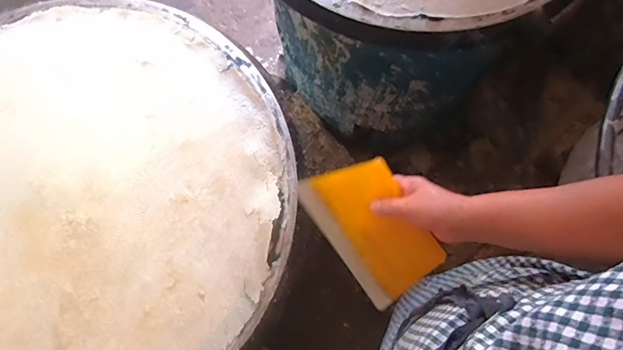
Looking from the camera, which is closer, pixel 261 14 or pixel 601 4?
pixel 601 4

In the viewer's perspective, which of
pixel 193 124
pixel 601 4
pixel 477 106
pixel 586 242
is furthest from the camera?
pixel 477 106

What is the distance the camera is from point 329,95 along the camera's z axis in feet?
3.401

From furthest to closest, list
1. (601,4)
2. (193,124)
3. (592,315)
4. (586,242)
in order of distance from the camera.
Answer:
(601,4)
(193,124)
(586,242)
(592,315)

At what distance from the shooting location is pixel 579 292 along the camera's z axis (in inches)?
9.87

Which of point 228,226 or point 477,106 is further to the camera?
point 477,106

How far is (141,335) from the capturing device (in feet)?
1.743

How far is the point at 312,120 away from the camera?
1.227 m

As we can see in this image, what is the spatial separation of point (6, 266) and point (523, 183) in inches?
51.89

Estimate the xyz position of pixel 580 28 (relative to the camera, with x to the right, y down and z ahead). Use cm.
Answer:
(78.9, -42.9, 123.0)

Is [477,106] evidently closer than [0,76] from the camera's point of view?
No

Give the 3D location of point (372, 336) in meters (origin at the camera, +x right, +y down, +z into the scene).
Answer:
(0.177, 0.465, 1.210)

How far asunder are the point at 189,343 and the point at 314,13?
50.6 centimetres

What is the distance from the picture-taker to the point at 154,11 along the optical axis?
664 millimetres

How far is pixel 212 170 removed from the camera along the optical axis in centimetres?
58.7

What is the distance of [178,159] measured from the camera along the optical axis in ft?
1.936

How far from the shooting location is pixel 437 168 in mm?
1323

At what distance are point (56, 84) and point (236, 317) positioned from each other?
1.400 feet

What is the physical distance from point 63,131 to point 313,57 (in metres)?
0.519

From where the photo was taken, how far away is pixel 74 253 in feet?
1.806

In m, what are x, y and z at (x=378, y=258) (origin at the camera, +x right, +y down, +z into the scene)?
(0.087, 0.109, 0.548)

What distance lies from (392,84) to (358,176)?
1.428 feet

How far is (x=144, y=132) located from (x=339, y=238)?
0.315 meters
